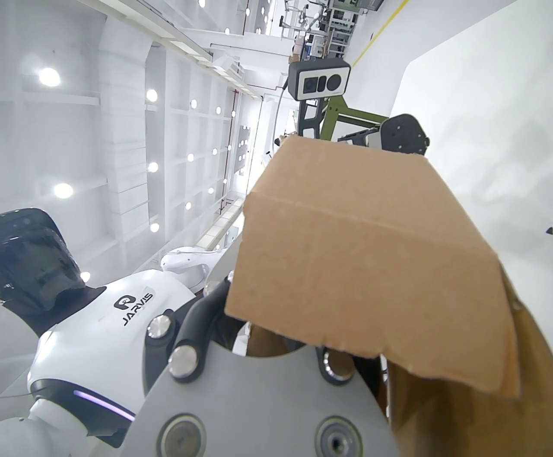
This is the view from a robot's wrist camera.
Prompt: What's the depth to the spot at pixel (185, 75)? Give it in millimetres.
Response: 4482 mm

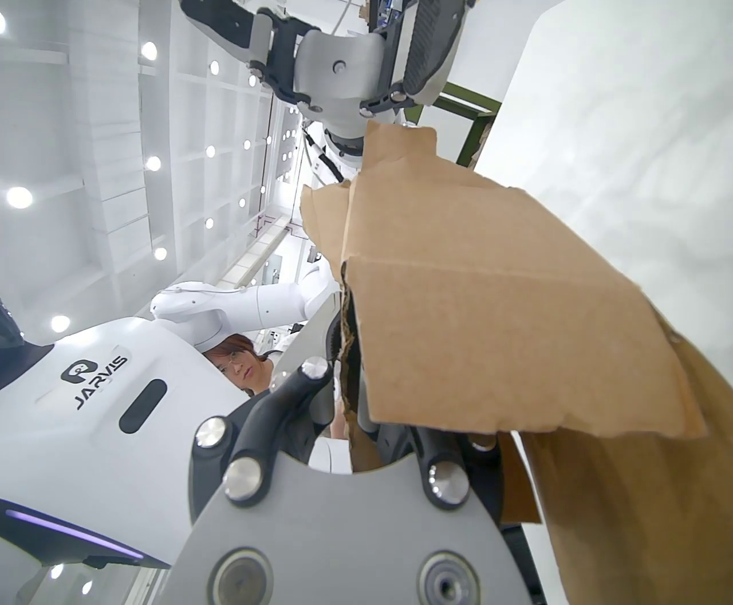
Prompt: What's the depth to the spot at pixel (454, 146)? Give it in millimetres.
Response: 899 mm

